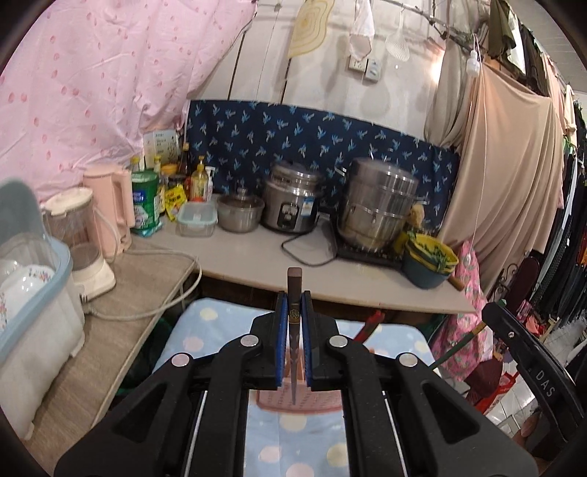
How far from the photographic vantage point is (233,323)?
512 mm

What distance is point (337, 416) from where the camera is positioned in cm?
33.3

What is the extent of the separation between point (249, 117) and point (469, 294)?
1.333 m

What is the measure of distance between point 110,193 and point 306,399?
640 mm

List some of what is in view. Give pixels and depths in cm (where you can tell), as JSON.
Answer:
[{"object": "red chopstick", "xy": [371, 325], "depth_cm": 31.4}, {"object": "brown chopstick", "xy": [294, 352]}, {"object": "blue dotted tablecloth", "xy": [206, 330], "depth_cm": 47.1}]

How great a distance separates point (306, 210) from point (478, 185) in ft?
3.030

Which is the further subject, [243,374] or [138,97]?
[138,97]

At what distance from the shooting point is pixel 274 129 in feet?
3.203

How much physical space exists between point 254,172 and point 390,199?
2.248 feet

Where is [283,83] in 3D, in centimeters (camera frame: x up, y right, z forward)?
(79.3, -5.7, 96.0)

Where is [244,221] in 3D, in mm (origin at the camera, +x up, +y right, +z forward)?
(61, -187, 832)

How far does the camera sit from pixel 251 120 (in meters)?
0.961

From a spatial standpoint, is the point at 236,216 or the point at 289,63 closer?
the point at 236,216

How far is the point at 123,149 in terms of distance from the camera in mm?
596

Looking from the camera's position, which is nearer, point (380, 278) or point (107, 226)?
point (107, 226)

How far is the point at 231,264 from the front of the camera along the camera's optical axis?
67.0 centimetres

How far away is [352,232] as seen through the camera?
822 mm

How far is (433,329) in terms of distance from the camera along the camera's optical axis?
857 millimetres
